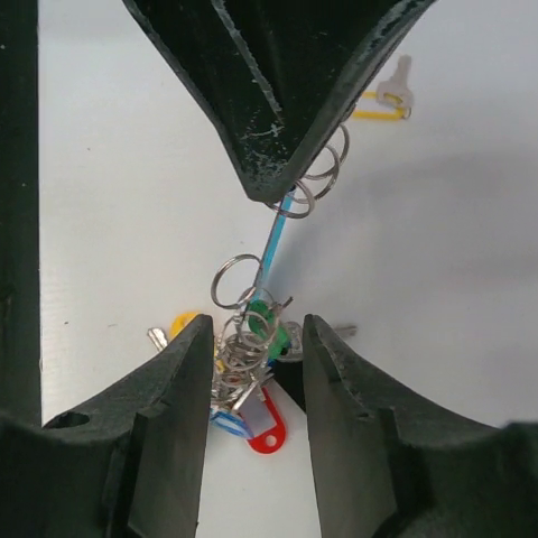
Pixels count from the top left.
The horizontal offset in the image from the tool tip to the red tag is 0.4 cm right.
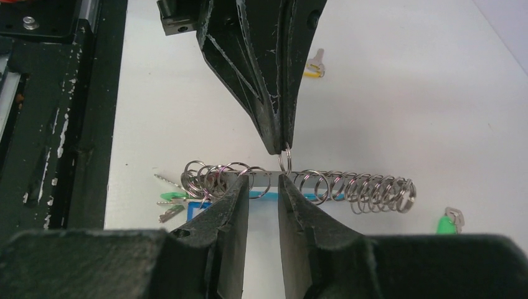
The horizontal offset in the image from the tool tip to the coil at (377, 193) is 7.7 cm right.
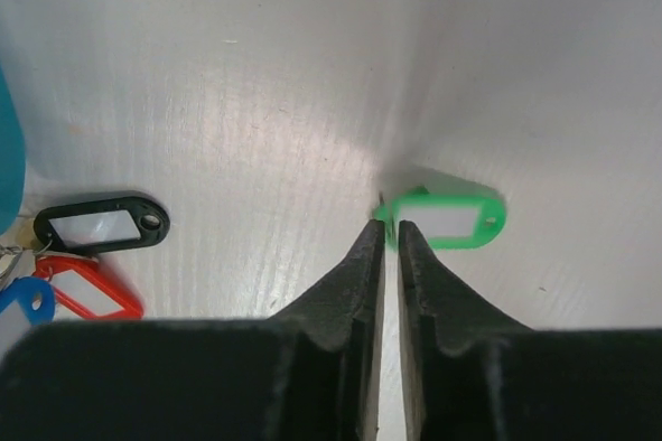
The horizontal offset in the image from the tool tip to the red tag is 12.2 cm left.
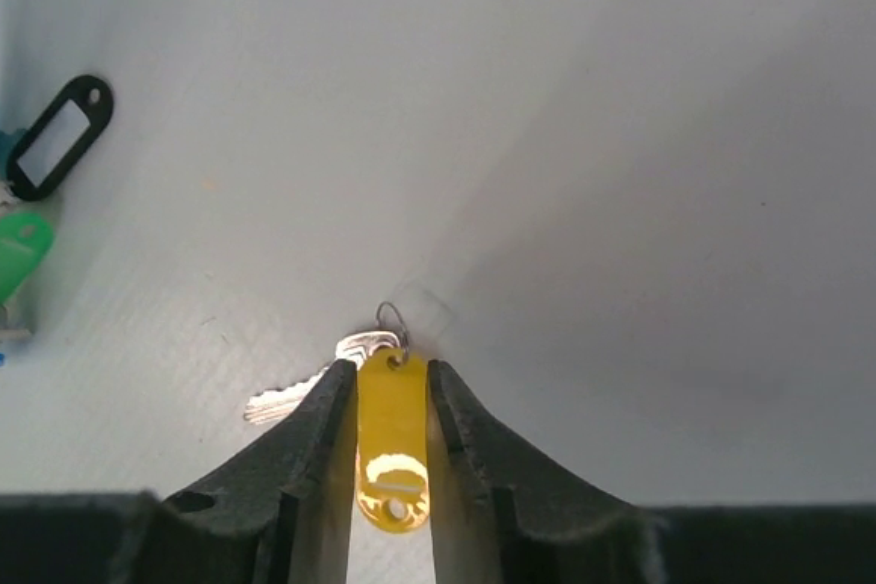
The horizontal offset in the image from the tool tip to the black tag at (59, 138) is 11.0 cm left.
